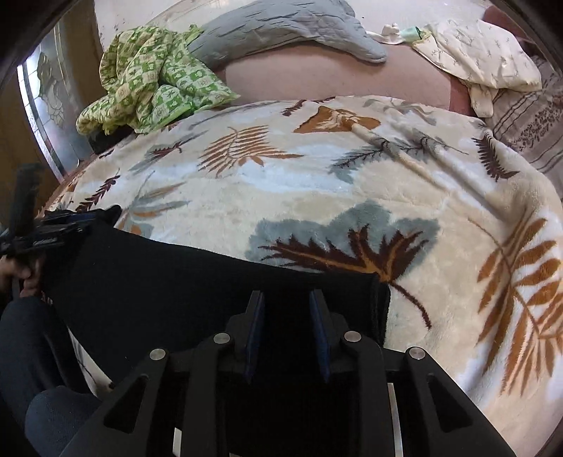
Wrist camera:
camera-to-spot at pixel x=346, y=357 distance: 0.07 metres
the spot at pixel x=144, y=363 camera distance: 0.06 metres
camera-to-spot at pixel x=381, y=251 distance: 0.14 metres
the spot at pixel x=390, y=168 distance from lens: 0.20 metres
the spot at pixel x=142, y=144 camera depth: 0.38 metres
the spot at pixel x=330, y=192 range from camera: 0.19 metres
sensor-to-spot at pixel x=426, y=187 distance: 0.17 metres
